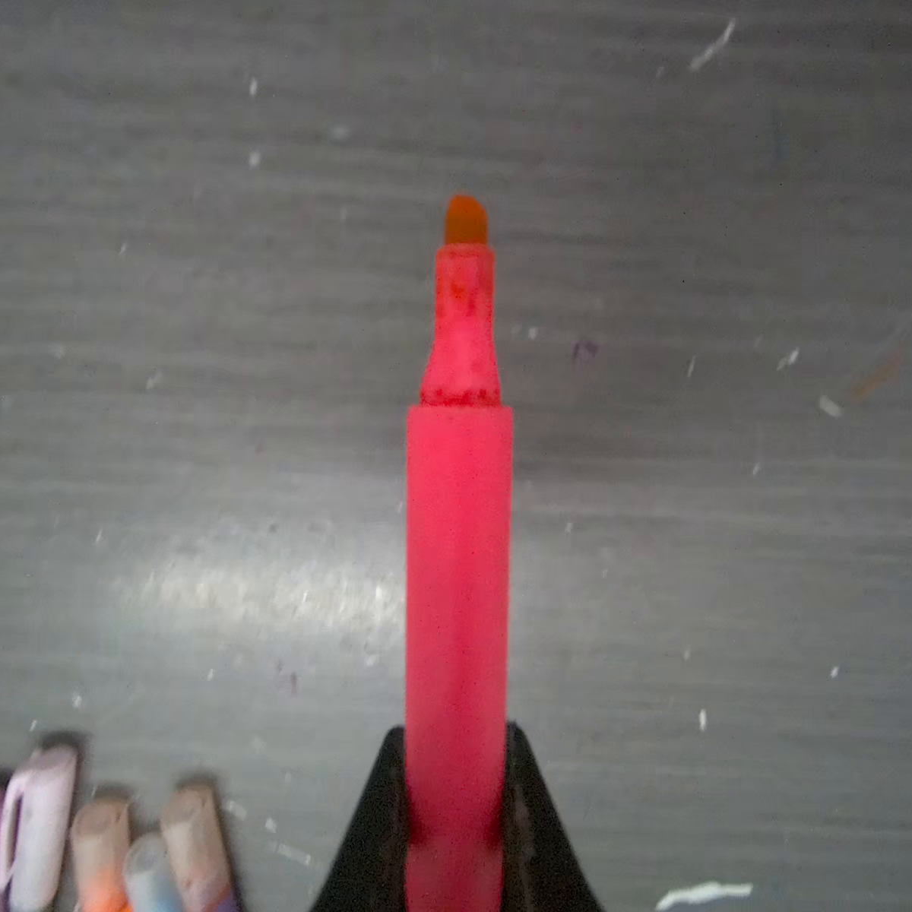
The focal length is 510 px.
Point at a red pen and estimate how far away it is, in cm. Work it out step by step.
Pixel: (457, 438)
Endpoints: (406, 553), (507, 554)
Span in pixels = sqrt((507 - 406)**2 + (554 - 553)**2) = 101 px
True span ~ 1.4 cm
Distance from the camera = focal length * true span / span in pixels = 510 * 1.4 / 101 = 7.1 cm
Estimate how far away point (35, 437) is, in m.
0.141
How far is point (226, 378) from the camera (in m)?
0.137
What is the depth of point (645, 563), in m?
0.151
